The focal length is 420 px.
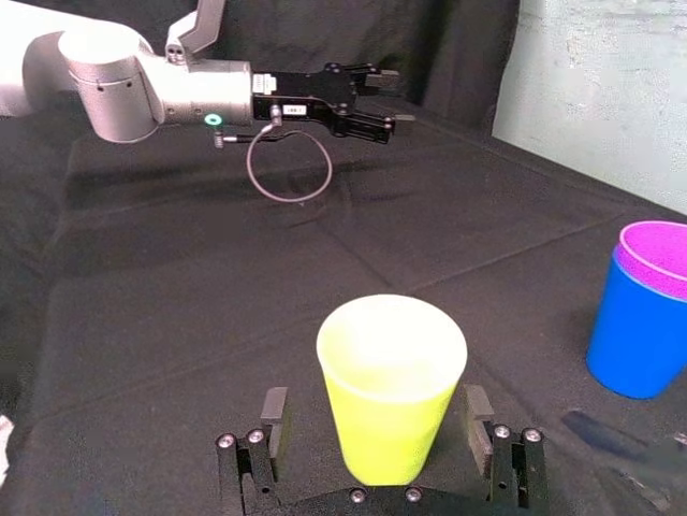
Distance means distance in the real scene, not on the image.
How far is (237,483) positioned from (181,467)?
0.100m

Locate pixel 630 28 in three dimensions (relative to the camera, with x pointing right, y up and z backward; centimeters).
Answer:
(46.4, 38.7, -68.7)

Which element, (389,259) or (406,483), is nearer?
(406,483)

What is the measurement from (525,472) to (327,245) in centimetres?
28.5

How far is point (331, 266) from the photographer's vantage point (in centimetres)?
37.2

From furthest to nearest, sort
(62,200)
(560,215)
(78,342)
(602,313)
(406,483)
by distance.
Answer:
(62,200) > (560,215) > (78,342) > (602,313) > (406,483)

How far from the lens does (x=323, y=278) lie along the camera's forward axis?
355mm

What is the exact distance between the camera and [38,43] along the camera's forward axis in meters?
0.340

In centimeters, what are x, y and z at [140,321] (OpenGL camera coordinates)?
(-15.4, -4.2, -31.2)

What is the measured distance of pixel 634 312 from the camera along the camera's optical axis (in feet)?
0.733

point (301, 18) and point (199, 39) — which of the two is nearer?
point (199, 39)

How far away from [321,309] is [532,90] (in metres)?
0.804

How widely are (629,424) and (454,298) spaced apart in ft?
0.452

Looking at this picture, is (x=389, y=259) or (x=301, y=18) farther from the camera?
(x=301, y=18)

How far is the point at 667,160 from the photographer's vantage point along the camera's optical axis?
2.242 ft

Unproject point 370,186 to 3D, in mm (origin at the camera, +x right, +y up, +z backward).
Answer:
(28, 94, -508)

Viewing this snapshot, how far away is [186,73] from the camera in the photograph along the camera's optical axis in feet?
1.175

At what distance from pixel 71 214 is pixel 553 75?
868 mm

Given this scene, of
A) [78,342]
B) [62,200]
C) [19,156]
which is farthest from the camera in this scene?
[19,156]

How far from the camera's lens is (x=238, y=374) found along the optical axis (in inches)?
10.67

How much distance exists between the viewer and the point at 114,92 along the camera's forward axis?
34.5 centimetres

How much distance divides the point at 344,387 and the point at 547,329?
205 millimetres

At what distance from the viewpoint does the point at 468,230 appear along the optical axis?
42.1 centimetres
